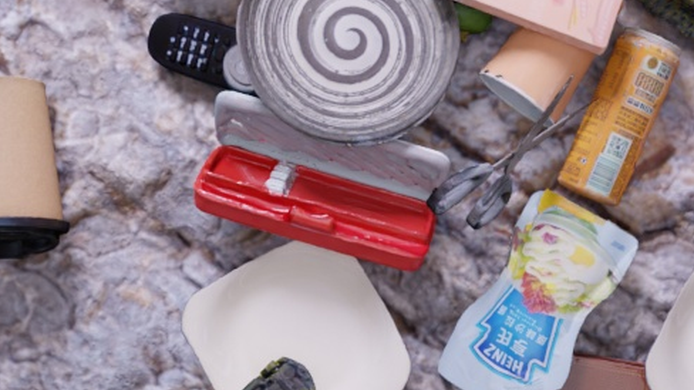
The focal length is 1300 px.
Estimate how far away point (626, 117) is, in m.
1.09
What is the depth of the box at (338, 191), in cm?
108.6
